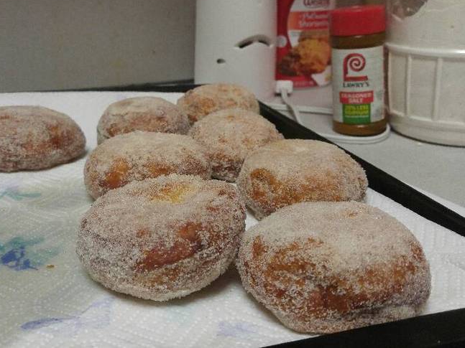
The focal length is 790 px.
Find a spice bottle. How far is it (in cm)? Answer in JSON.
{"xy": [358, 69], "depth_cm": 81.3}
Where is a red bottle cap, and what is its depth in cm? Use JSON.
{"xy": [357, 20], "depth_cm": 79.4}
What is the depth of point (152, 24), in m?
0.988
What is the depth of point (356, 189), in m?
0.651
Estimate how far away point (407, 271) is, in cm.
53.5
